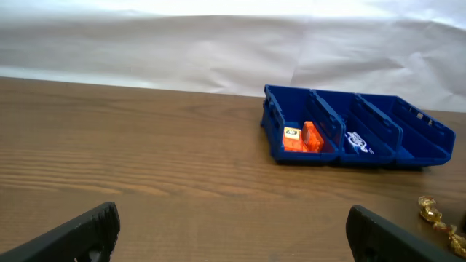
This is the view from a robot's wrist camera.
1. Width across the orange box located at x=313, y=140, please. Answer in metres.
My estimate is 0.03 m.
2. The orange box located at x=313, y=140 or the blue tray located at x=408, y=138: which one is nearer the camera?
The orange box, I think.
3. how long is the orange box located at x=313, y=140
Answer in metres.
Somewhere around 0.05 m.
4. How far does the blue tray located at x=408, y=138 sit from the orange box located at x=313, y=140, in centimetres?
Approximately 22 cm.
